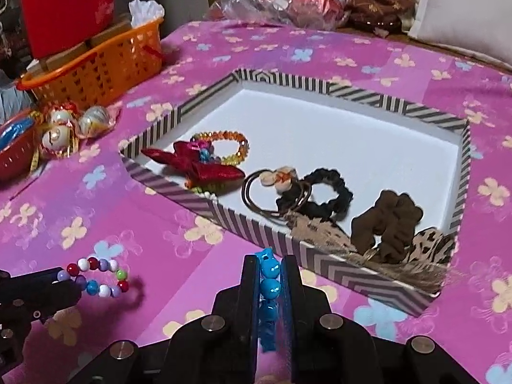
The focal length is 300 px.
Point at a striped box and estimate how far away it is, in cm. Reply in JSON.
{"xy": [405, 298], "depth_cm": 16.4}
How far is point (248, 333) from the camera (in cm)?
7.2
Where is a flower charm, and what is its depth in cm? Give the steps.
Pixel: (283, 176)
Opposite edges: (263, 185), (297, 175)
Span in pixels = √((297 - 263)² + (185 - 175)²) = 35 px
Real span ≈ 3.4 cm
Distance from the camera = focal length × real span / span in pixels = 300 × 3.4 / 35 = 29.1 cm
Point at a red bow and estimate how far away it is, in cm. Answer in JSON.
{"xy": [187, 162], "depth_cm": 26.7}
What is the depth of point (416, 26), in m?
0.69
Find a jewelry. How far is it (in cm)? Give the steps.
Pixel: (235, 136)
Opposite edges: (199, 146), (248, 149)
Span in pixels = √((248 - 199)² + (149 - 146)²) = 49 px
Real span ≈ 5.5 cm
Distance from the camera = focal length × real span / span in pixels = 300 × 5.5 / 49 = 33.7 cm
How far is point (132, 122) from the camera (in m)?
0.42
